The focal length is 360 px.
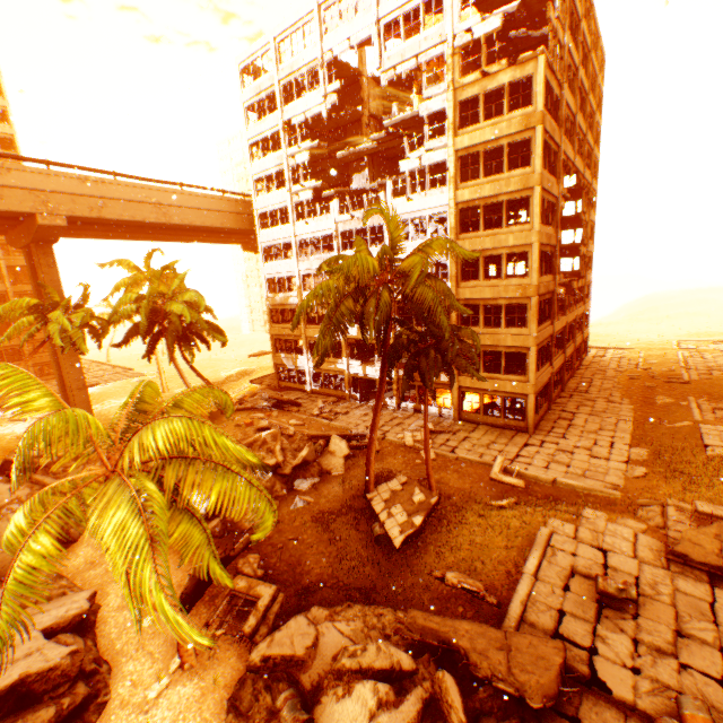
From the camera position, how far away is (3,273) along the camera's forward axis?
3941 cm

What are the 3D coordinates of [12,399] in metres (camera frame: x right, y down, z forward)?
(-5.85, 0.64, 6.07)

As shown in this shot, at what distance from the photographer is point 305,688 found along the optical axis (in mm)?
8625

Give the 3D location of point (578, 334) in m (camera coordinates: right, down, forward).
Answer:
(22.01, -2.69, 36.59)

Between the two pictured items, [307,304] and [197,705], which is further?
[307,304]

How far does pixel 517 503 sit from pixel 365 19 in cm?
3080

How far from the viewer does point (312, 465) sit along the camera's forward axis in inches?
757

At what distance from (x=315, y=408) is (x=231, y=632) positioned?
19332mm

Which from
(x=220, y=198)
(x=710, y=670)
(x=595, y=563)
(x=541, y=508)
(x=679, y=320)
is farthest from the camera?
(x=679, y=320)

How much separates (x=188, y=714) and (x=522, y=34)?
1305 inches

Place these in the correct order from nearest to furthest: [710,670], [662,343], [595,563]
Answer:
[710,670], [595,563], [662,343]

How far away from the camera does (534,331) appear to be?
70.8ft

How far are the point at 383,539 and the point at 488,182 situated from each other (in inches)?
797

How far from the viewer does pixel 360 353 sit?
36406mm

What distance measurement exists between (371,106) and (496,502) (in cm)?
3238

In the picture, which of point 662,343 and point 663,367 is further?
point 662,343

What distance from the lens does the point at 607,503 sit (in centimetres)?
1586

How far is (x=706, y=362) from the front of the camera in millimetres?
35281

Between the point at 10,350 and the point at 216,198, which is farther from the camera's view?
the point at 10,350

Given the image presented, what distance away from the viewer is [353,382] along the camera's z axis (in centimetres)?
3173

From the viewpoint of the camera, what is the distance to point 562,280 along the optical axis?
1056 inches

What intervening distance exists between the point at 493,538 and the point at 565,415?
15972mm

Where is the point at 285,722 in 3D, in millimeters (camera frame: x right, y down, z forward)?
(-1610, 7621, 7633)
